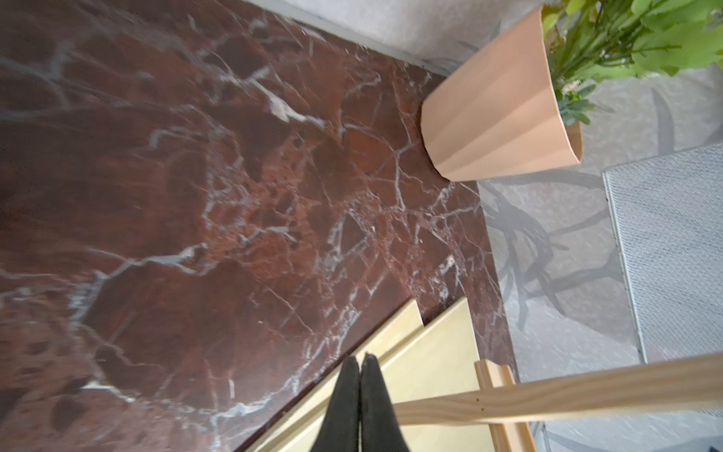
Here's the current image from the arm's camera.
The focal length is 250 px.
distance camera pixel (424, 93)
approximately 18.0 inches

What's the range from the camera to pixel (630, 82)?
approximately 16.6 inches

What is the depth value of pixel (241, 255)?
approximately 8.6 inches

please estimate depth for pixel (577, 340)
approximately 21.2 inches

depth check: pixel (213, 58) beyond pixel (83, 324)? (Y/N)
Y

Measure how far pixel (577, 340) and pixel (213, 58) are from each other.
approximately 30.2 inches

Let me know the depth of pixel (458, 150).
approximately 15.2 inches

Measure pixel (241, 255) to pixel (424, 93), straight line.
approximately 16.1 inches

